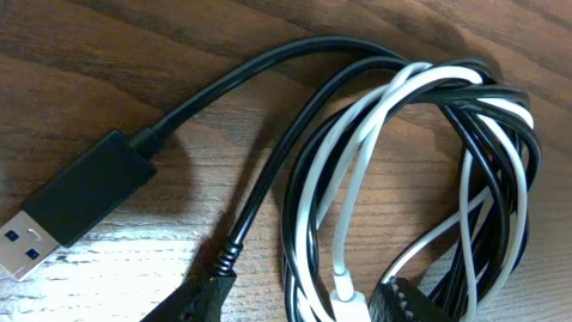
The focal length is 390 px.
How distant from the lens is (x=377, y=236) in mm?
147

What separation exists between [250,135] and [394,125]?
53 millimetres

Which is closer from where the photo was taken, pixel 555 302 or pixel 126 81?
pixel 126 81

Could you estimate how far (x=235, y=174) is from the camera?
11.6 cm

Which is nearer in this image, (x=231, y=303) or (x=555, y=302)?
(x=231, y=303)

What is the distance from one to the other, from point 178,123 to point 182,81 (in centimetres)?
1.1

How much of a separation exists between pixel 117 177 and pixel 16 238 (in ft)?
0.087

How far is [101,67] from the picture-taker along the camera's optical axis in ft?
0.310

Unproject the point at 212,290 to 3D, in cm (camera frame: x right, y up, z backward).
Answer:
(-1.8, -3.2, -9.8)

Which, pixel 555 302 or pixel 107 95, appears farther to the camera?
pixel 555 302

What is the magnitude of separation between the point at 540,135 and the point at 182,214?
0.158 m

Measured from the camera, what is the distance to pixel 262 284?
132 mm

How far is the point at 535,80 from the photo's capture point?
0.159 m

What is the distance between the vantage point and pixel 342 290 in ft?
0.408

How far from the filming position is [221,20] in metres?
0.102

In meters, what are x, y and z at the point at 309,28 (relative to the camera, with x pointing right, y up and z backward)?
(0.007, 0.038, -0.113)

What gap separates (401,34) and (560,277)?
0.604 ft

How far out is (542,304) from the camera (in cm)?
21.5

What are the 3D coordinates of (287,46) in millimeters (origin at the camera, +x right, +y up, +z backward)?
(1, 32, -109)

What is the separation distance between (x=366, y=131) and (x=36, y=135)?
0.082 m

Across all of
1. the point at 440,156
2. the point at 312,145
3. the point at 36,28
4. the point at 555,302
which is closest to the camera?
the point at 36,28

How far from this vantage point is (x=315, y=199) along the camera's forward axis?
109 millimetres

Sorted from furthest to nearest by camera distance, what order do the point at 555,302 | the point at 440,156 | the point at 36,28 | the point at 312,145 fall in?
the point at 555,302 > the point at 440,156 > the point at 312,145 > the point at 36,28
